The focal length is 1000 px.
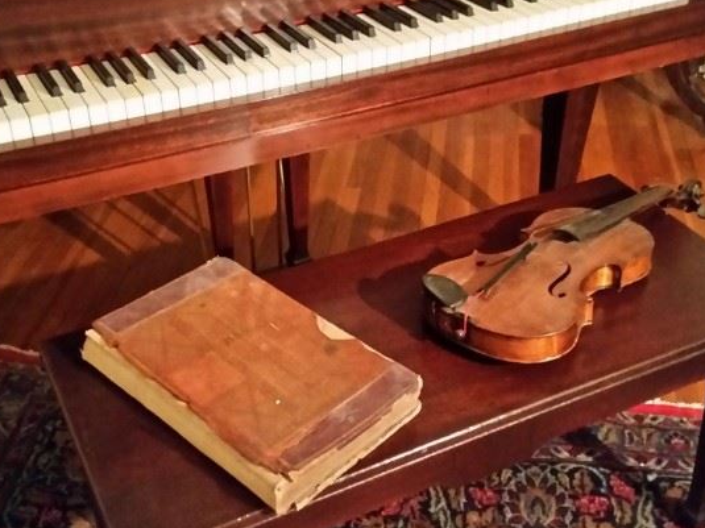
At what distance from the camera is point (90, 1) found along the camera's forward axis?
5.00 feet

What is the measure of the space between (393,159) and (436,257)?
1.37m

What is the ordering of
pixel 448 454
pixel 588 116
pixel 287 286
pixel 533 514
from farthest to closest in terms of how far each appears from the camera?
pixel 588 116 → pixel 533 514 → pixel 287 286 → pixel 448 454

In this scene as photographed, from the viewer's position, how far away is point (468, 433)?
1.22m

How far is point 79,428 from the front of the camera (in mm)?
1213

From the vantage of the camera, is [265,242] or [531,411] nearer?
[531,411]

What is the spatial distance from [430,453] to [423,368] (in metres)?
0.13

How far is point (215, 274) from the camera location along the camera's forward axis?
55.2 inches

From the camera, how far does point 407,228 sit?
251 centimetres

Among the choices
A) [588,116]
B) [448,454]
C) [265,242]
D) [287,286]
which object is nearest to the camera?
[448,454]

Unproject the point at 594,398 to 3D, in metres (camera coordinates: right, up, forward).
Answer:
(0.32, -0.18, 1.32)

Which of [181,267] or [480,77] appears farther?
[181,267]

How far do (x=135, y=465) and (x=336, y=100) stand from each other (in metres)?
0.70

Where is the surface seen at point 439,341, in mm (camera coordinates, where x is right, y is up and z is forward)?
(116, -104, 1343)

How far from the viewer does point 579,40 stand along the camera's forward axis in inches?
68.8

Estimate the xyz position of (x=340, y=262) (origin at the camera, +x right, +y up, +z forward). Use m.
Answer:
(-0.02, 0.00, 1.50)

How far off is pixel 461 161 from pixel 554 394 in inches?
64.5

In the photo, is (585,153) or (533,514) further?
(585,153)

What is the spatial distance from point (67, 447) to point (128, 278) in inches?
22.5

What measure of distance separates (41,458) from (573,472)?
0.98 metres

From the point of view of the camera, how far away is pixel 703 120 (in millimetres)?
2993

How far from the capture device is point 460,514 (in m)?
1.74

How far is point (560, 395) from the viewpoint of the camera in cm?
126
